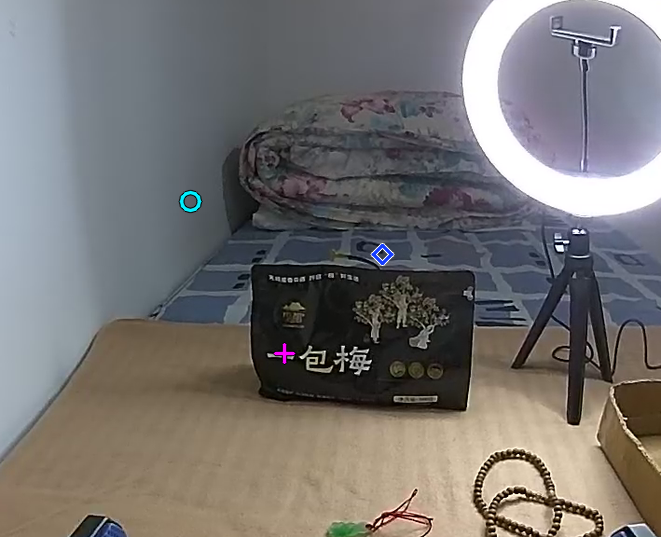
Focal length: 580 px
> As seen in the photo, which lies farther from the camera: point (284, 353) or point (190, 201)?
Point (190, 201).
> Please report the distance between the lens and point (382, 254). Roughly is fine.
1167 millimetres.
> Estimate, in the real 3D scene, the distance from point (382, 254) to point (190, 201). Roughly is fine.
401 millimetres.
